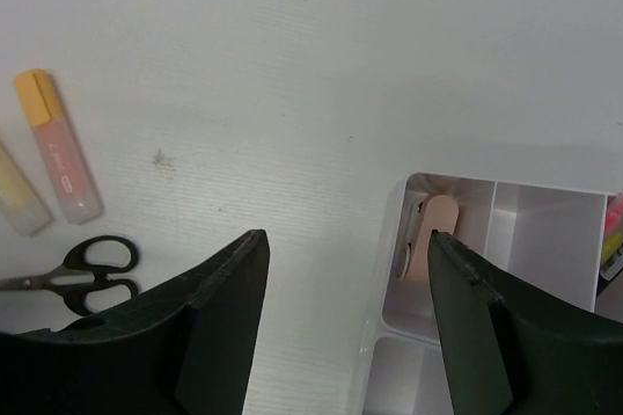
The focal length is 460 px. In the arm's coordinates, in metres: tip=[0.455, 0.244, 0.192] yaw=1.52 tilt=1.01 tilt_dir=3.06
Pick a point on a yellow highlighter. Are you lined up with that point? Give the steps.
Yellow highlighter: pixel (11, 191)
Where the gripper would land, going straight down: (337, 244)
Error right in the image ≈ -0.233 m
Error up in the image ≈ 0.036 m
Image right, in the arm's axes = (cos(yaw), sin(yaw)) = (cos(1.52), sin(1.52)) = (0.051, 0.999)
Image up, in the arm's axes = (-sin(yaw), cos(yaw)) = (-0.999, 0.051)
Move = error right * image right + error up * image up = -0.233 * (0.051, 0.999) + 0.036 * (-0.999, 0.051) = (-0.048, -0.231) m
New position = tip + move = (0.455, 0.244) + (-0.048, -0.231) = (0.407, 0.013) m
Length of the move = sqrt((-0.048)^2 + (-0.231)^2) = 0.236 m
Lined up (within 0.02 m)? 0.236 >= 0.02, so no
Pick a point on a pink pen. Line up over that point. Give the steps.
Pink pen: pixel (65, 167)
Where the gripper would land, going straight down: (337, 244)
Error right in the image ≈ -0.196 m
Error up in the image ≈ 0.054 m
Image right, in the arm's axes = (cos(yaw), sin(yaw)) = (cos(1.52), sin(1.52)) = (0.051, 0.999)
Image up, in the arm's axes = (-sin(yaw), cos(yaw)) = (-0.999, 0.051)
Move = error right * image right + error up * image up = -0.196 * (0.051, 0.999) + 0.054 * (-0.999, 0.051) = (-0.064, -0.193) m
New position = tip + move = (0.455, 0.244) + (-0.064, -0.193) = (0.391, 0.051) m
Length of the move = sqrt((-0.064)^2 + (-0.193)^2) = 0.203 m
Lined up before moving (within 0.02 m)? 0.203 >= 0.02, so no
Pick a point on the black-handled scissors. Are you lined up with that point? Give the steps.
Black-handled scissors: pixel (75, 266)
Where the gripper would land, going straight down: (337, 244)
Error right in the image ≈ -0.186 m
Error up in the image ≈ -0.016 m
Image right, in the arm's axes = (cos(yaw), sin(yaw)) = (cos(1.52), sin(1.52)) = (0.051, 0.999)
Image up, in the arm's axes = (-sin(yaw), cos(yaw)) = (-0.999, 0.051)
Move = error right * image right + error up * image up = -0.186 * (0.051, 0.999) + (-0.016) * (-0.999, 0.051) = (0.006, -0.187) m
New position = tip + move = (0.455, 0.244) + (0.006, -0.187) = (0.461, 0.057) m
Length of the move = sqrt(0.006^2 + (-0.187)^2) = 0.187 m
Lined up (within 0.02 m)? 0.187 >= 0.02, so no
